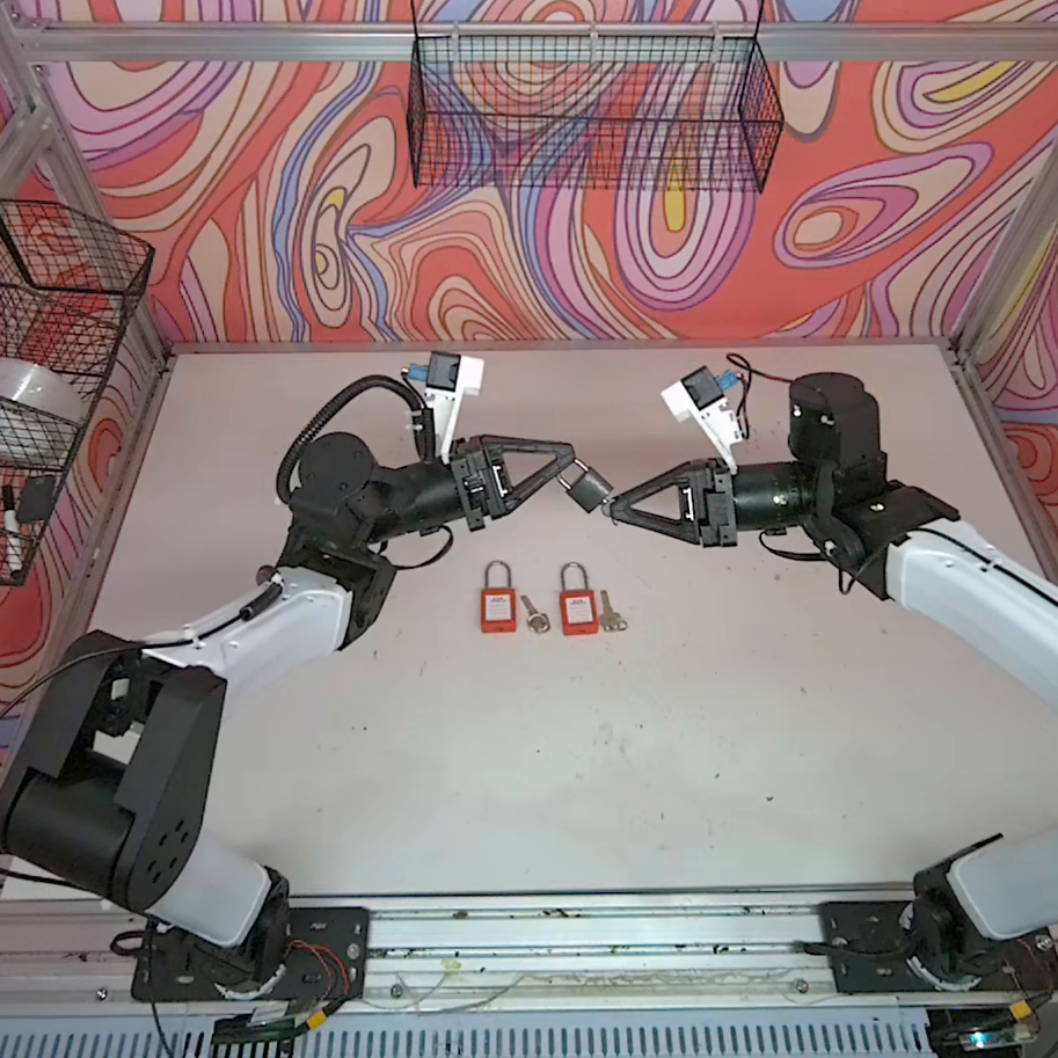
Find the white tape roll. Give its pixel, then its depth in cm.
(31, 389), 74.8 cm
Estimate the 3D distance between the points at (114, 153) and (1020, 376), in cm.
122.2
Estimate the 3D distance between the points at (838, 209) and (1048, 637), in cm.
75.7
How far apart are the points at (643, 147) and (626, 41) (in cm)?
16.9
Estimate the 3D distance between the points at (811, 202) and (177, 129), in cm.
80.3
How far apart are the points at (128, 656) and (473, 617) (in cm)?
50.2
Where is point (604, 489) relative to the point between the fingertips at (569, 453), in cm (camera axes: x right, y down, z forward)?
3.1, 3.1, 0.6
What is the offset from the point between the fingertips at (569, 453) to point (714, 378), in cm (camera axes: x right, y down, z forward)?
12.3, -6.4, -0.9
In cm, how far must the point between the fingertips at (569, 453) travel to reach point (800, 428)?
19.0
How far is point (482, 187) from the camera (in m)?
1.098
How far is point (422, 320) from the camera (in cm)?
124.0
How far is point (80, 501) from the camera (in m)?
1.068
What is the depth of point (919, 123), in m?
1.038
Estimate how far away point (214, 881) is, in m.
0.581
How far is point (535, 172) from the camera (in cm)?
108.4
